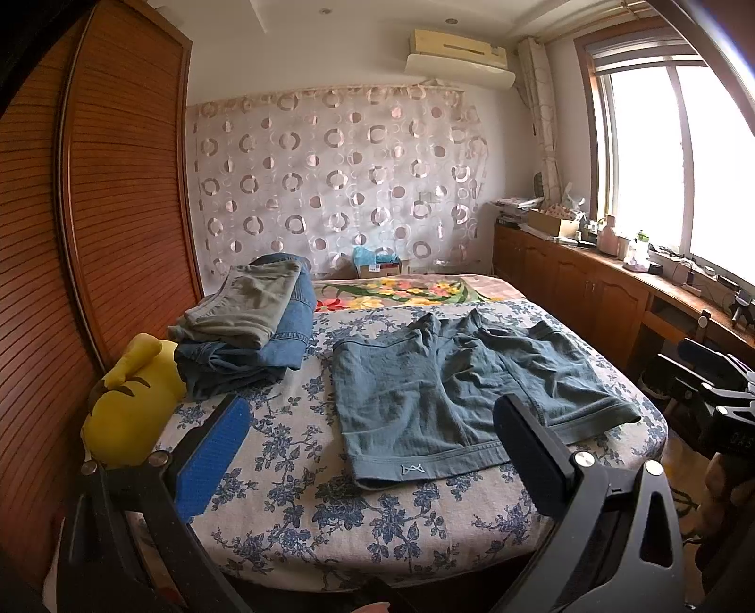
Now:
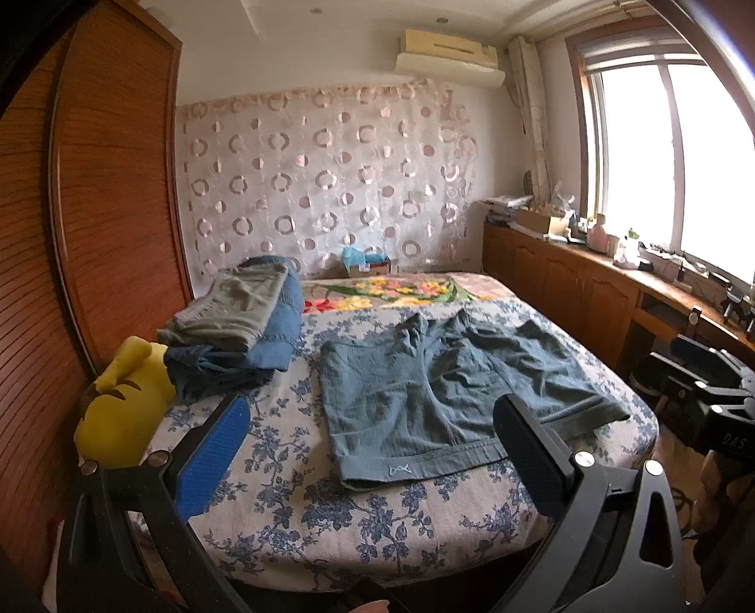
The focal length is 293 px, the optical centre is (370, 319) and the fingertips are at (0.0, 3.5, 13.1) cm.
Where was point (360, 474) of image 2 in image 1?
[373, 473]
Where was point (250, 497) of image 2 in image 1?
[260, 496]
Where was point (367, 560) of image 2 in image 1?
[379, 560]
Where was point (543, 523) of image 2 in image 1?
[549, 523]
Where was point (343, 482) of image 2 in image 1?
[356, 481]
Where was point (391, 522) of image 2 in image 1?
[403, 522]
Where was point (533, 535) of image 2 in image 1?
[542, 536]
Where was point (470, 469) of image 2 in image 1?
[482, 470]
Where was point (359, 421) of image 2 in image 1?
[372, 420]
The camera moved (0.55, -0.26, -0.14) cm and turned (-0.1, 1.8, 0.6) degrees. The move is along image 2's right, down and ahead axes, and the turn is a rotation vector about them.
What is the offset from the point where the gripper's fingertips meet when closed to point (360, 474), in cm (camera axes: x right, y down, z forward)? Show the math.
Match in image 1: (373, 473)
Lens distortion: too large to triangulate
Estimated depth ≈ 23.7 cm
Right of the camera ≈ -0.9 cm
Down from the camera ≈ 13.9 cm
Offset = (right, down, depth) - fingertips = (-0.9, 13.9, 23.7) - (0.0, 3.5, 13.1) = (-0.9, 10.4, 10.6) cm
Is that point where the fingertips would close? no
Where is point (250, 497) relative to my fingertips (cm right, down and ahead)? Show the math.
Match in image 1: (260, 496)
Lens distortion: too large to triangulate
Estimated depth ≈ 22.1 cm
Right of the camera ≈ -11.3 cm
Down from the camera ≈ 16.7 cm
Offset = (right, down, depth) - fingertips = (-11.3, 16.7, 22.1) - (0.0, 3.5, 13.1) = (-11.3, 13.2, 9.0) cm
Is that point where the fingertips would close? no
